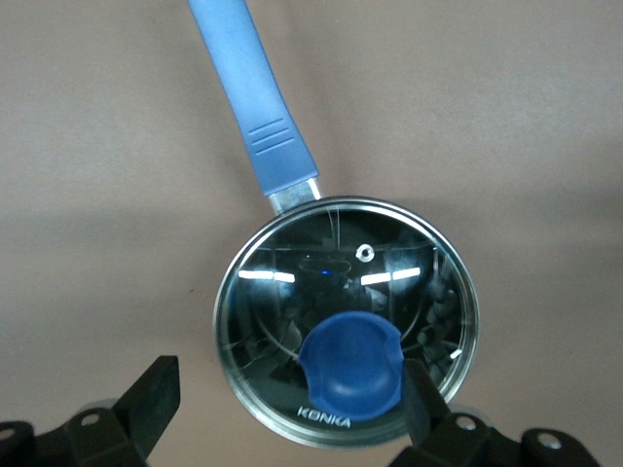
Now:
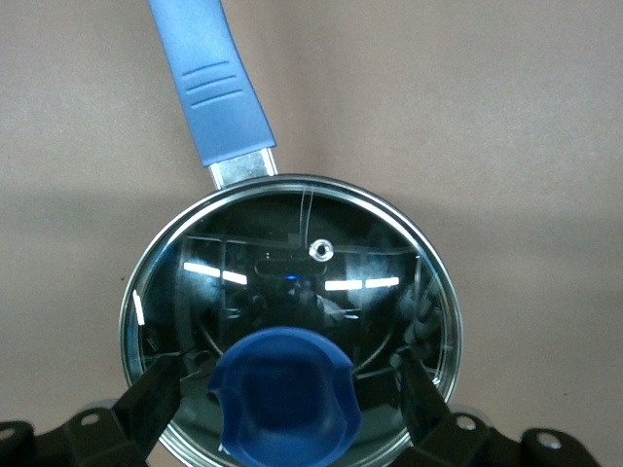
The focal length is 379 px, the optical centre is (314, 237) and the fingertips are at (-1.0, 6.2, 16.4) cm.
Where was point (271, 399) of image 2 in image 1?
[342, 364]
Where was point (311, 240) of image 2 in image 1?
[356, 246]
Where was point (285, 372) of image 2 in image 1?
[353, 344]
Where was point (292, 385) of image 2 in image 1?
[356, 353]
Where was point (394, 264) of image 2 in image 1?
[421, 258]
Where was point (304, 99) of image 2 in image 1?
[329, 128]
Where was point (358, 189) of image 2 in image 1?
[387, 203]
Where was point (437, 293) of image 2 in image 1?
[455, 277]
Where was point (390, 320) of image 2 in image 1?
[418, 303]
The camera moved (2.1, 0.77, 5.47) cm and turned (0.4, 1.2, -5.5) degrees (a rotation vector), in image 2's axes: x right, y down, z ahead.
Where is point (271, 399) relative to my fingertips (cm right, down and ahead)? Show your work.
Same point in image 1: (342, 364)
Lens distortion: small
Corrected for the turn = (342, 364) rotated by (-0.4, -1.2, 5.5) degrees = (322, 369)
Parallax in x = 322 − 271 = 51 px
Pixels from centre = 322 − 314 = 8 px
Depth = (focal length × move right − pixels from centre × move ahead) ÷ parallax = (379 × 2.1 − 8 × 5.47) ÷ 51 = (795.9 − 43.76) ÷ 51 = 752.14 ÷ 51 = 14.7 cm
Right of the camera = (x − centre x) × depth ÷ focal length = (271 − 314) × 14.7 ÷ 379 = -1.7 cm
Down from the camera = (y − centre y) × depth ÷ focal length = (399 − 237) × 14.7 ÷ 379 = 6.3 cm
Offset = (right, down, depth) − fingertips = (-1.7, 6.3, 14.7) − (-1.0, 6.2, 16.4) = (-0.7, 0.1, -1.7) cm
Between the fingers? yes
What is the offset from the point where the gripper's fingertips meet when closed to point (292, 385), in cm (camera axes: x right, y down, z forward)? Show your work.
Same point in image 1: (356, 353)
Lens distortion: small
Corrected for the turn = (356, 353) rotated by (-0.4, -1.2, 5.5) degrees = (337, 359)
Parallax in x = 337 − 292 = 45 px
Pixels from centre = 337 − 314 = 23 px
Depth = (focal length × move right − pixels from centre × move ahead) ÷ parallax = (379 × 2.1 − 23 × 5.47) ÷ 45 = (795.9 − 125.81) ÷ 45 = 670.09 ÷ 45 = 14.9 cm
Right of the camera = (x − centre x) × depth ÷ focal length = (292 − 314) × 14.9 ÷ 379 = -0.9 cm
Down from the camera = (y − centre y) × depth ÷ focal length = (385 − 237) × 14.9 ÷ 379 = 5.8 cm
Offset = (right, down, depth) − fingertips = (-0.9, 5.8, 14.9) − (-1.0, 6.2, 16.4) = (0.1, -0.4, -1.5) cm
Between the fingers? yes
